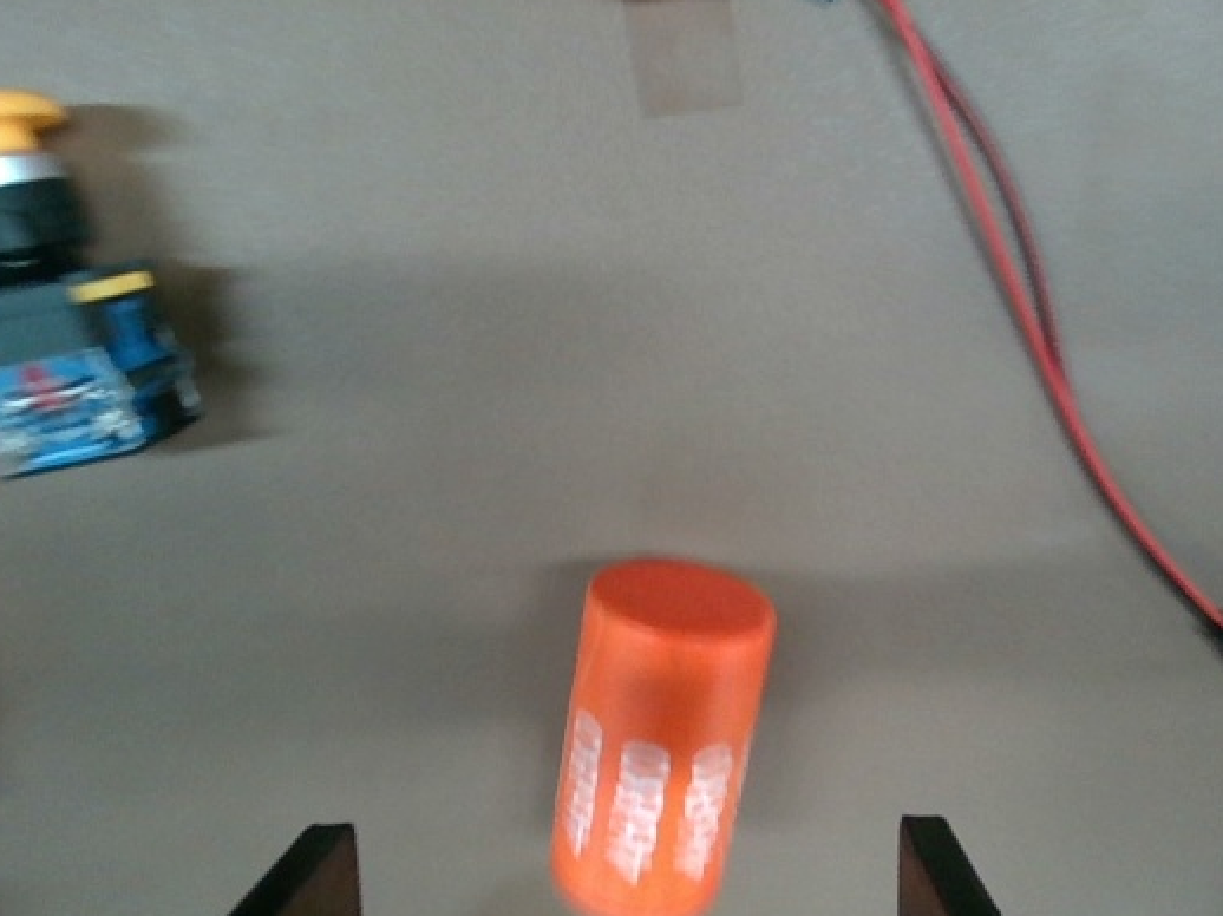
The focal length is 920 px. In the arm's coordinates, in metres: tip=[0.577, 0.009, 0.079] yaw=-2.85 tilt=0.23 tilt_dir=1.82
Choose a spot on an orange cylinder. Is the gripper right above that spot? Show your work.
Orange cylinder: pixel (676, 636)
Going straight down, the gripper lands at: (648, 705)
Offset right in the picture ≈ 0.006 m
Offset up in the picture ≈ 0.016 m
Picture right, in the arm's axes = (cos(yaw), sin(yaw)) = (cos(-2.85), sin(-2.85)) = (-0.958, -0.287)
Picture up, in the arm's axes = (-sin(yaw), cos(yaw)) = (0.287, -0.958)
Move = offset right × picture right + offset up × picture up = 0.006 × (-0.958, -0.287) + 0.016 × (0.287, -0.958) = (-0.001, -0.017) m
New position = tip + move = (0.577, 0.009) + (-0.001, -0.017) = (0.576, -0.008) m
Distance to move = √((-0.001)² + (-0.017)²) = 0.017 m
Lined up (within 0.02 m)? 0.017 < 0.02, so yes
